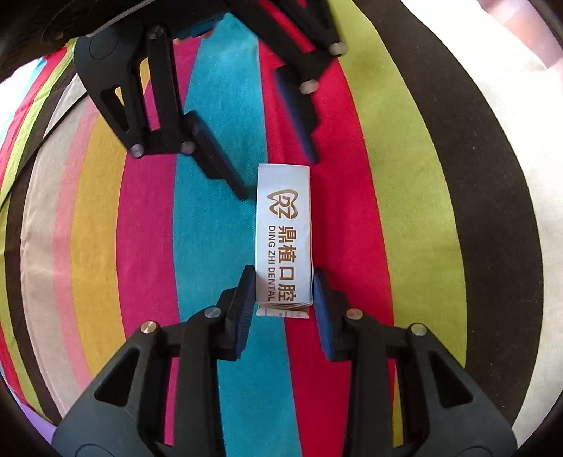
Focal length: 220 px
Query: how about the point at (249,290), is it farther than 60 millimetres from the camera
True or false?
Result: true
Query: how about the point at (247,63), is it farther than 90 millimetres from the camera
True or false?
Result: true
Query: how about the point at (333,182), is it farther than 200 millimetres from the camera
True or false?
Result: false
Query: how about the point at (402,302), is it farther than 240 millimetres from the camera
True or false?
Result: false
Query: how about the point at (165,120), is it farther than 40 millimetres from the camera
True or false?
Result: true
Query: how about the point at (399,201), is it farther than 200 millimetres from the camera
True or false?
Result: false
